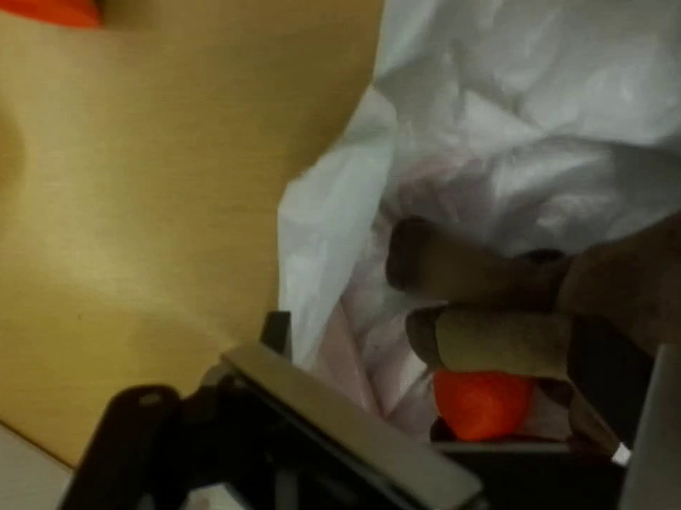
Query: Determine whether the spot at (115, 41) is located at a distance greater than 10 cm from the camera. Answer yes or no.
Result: Yes
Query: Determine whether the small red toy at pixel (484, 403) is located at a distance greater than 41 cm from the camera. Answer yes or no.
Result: No
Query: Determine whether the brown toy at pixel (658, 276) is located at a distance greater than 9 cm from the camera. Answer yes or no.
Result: Yes
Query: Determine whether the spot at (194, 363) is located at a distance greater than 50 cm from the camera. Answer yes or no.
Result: No
